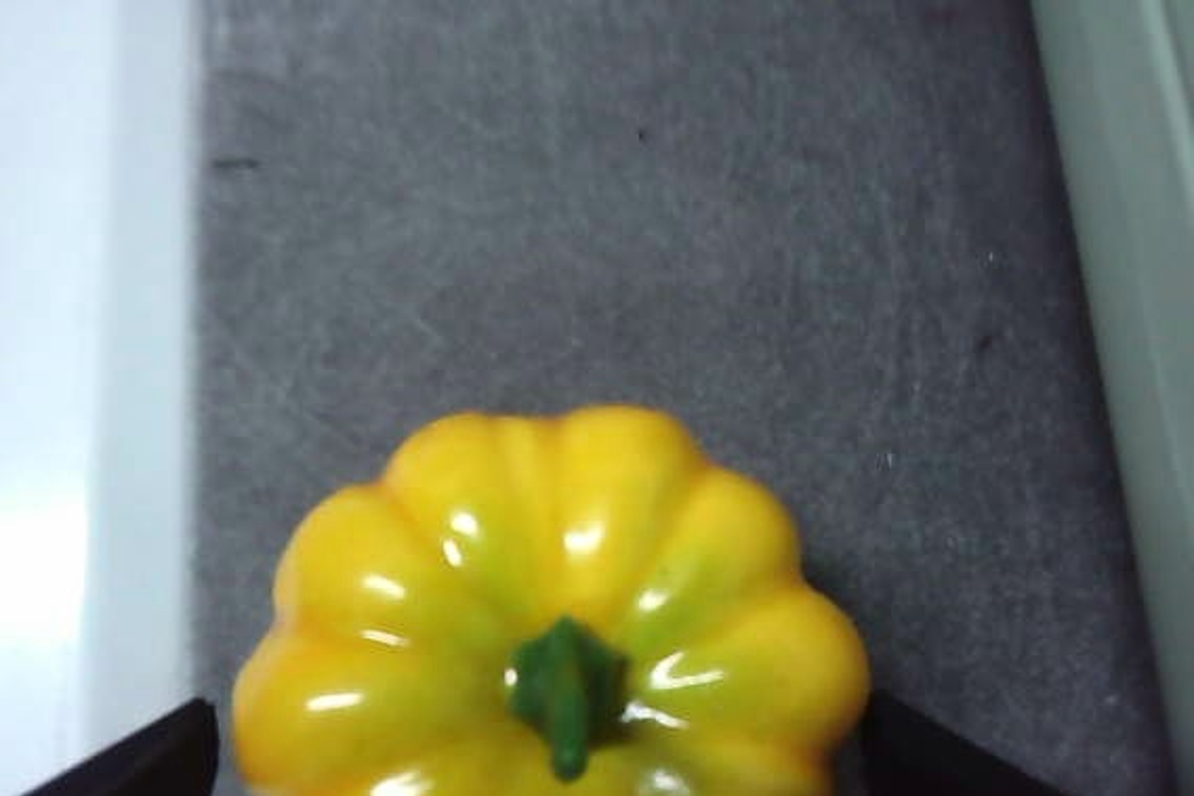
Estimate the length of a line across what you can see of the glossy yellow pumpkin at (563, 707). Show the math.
Physical size ≈ 7.4 cm
Endpoints: (234, 707), (862, 707)
Size in the image = 862 - 234 = 628 px
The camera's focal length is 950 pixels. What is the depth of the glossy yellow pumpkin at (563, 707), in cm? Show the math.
Depth = focal length × physical size / size in the image = 950 × 7.4 / 628 = 11.2 cm
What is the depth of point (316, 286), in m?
0.177
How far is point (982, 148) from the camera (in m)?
0.177
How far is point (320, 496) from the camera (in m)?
0.168
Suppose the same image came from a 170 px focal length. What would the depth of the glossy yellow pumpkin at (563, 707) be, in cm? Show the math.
Depth = focal length × physical size / size in the image = 170 × 7.4 / 628 = 2.0 cm
